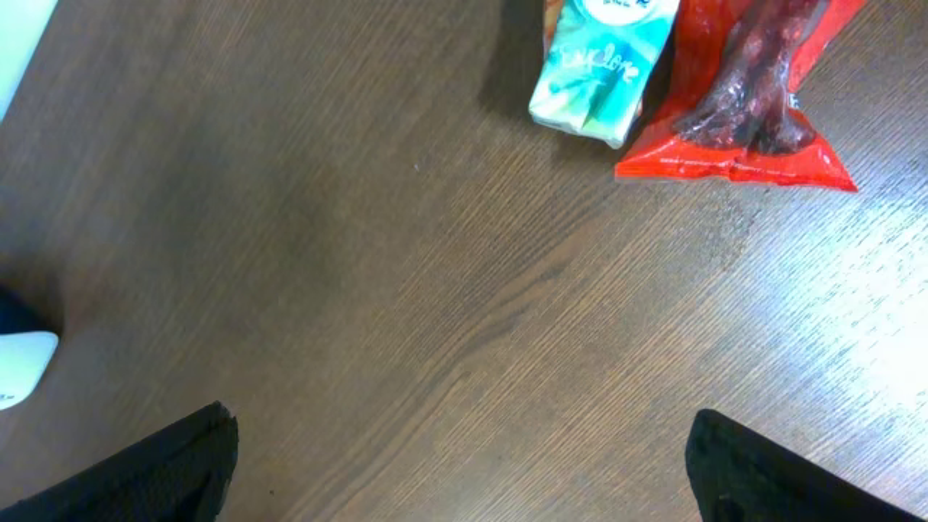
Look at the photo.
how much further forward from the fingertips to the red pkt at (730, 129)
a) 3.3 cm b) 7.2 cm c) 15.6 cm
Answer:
c)
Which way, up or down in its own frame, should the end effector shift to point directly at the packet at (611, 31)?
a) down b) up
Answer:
b)
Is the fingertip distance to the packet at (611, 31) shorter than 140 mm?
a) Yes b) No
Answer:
b)
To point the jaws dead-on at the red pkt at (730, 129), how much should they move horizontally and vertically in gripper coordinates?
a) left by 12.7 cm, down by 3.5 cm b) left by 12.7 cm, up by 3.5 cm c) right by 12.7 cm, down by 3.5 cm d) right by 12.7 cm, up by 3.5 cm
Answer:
d)
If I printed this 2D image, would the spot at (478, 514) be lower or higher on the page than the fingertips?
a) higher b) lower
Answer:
b)
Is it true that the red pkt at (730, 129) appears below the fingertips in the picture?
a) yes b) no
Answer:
b)
